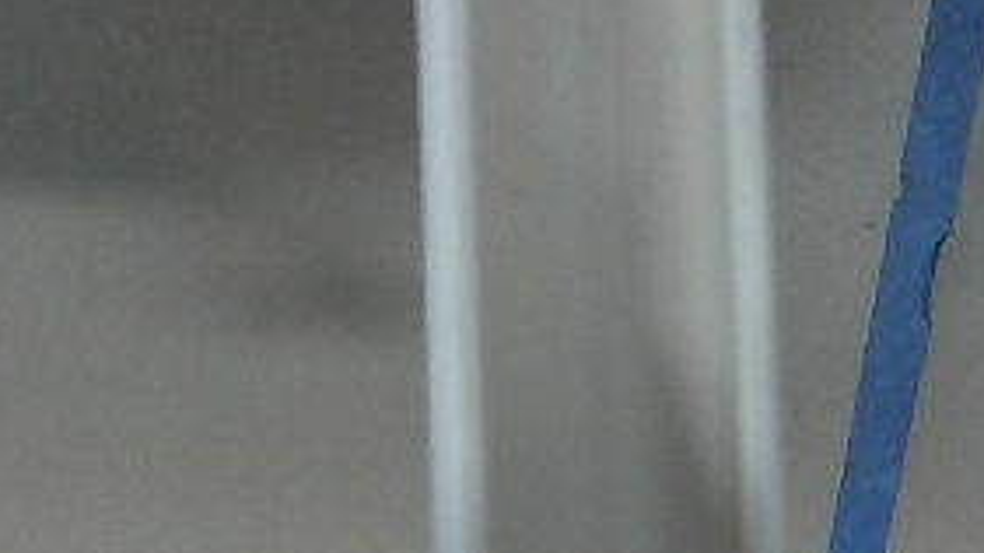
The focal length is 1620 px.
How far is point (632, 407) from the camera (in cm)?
15.0
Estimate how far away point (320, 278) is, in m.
0.252
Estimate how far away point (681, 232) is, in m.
0.151
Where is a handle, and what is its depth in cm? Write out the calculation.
Pixel: (607, 435)
Edges: (433, 345), (772, 329)
Size in the image = sqrt((772 - 433)**2 + (345 - 329)**2) = 339 px
Real size ~ 3.1 cm
Depth = focal length * real size / size in the image = 1620 * 3.1 / 339 = 14.8 cm
